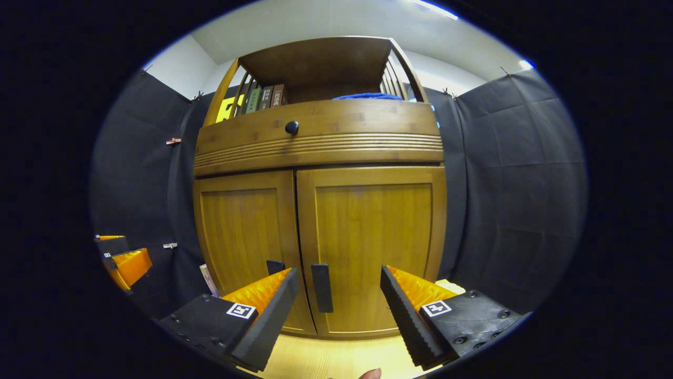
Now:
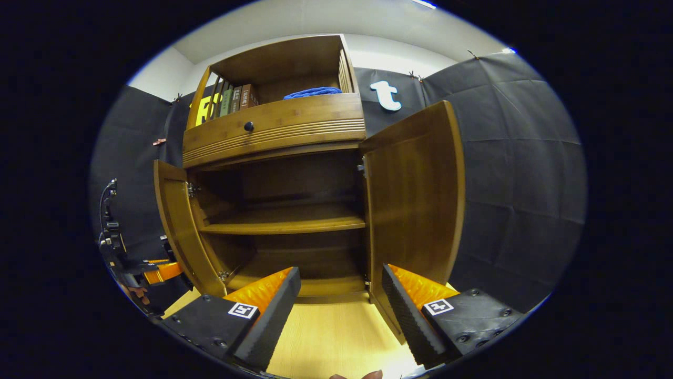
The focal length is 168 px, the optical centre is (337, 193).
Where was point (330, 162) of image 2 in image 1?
hidden
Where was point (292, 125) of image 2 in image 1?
[352, 133]
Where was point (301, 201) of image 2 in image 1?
hidden
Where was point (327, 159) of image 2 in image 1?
hidden
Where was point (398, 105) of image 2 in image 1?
hidden
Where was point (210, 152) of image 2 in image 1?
[230, 158]
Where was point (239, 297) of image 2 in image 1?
on the gripper
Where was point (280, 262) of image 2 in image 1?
hidden
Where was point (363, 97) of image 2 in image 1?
hidden
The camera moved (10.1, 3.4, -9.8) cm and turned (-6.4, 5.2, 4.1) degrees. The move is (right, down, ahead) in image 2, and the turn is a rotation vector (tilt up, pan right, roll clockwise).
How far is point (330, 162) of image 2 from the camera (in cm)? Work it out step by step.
Match in image 1: hidden, so can't triangulate
Depth by eye ≈ 77.2 cm
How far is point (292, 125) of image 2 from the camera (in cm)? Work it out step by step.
Match in image 1: (352, 133)
Lens distortion: too large to triangulate
Depth by eye ≈ 35.9 cm
